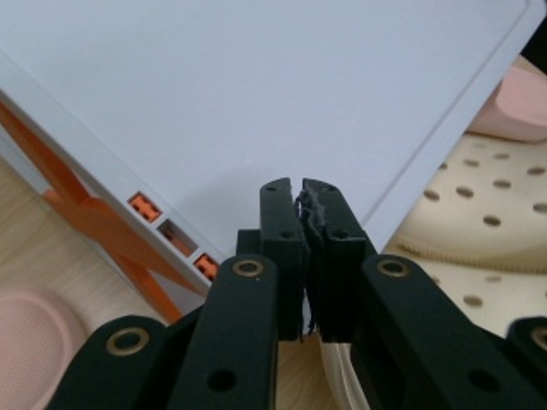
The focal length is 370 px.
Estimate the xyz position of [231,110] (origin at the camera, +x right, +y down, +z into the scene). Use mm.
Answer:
(-15, -34, 131)

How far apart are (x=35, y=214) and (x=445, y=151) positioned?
0.879 ft

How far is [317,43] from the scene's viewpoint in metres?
0.153

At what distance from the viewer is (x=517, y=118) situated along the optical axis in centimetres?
39.0

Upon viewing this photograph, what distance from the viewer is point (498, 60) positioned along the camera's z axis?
0.175 metres

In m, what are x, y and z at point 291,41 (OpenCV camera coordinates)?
(0.007, -0.066, 0.151)

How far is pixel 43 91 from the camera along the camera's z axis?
0.372ft

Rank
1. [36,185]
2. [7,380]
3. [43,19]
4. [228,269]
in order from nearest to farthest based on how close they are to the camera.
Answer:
[228,269] < [43,19] < [7,380] < [36,185]

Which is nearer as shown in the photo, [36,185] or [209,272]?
[209,272]

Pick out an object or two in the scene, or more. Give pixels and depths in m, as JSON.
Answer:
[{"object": "box lid", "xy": [240, 94], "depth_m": 0.134}]

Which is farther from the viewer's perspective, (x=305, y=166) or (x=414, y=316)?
(x=305, y=166)

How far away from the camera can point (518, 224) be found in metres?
0.206

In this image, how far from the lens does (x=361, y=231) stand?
0.080 meters

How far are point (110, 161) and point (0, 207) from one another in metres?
0.211

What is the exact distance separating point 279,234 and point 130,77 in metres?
0.085

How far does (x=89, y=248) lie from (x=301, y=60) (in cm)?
20.3

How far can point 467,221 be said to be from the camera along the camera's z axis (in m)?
0.212

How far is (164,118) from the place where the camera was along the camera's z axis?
12.3cm
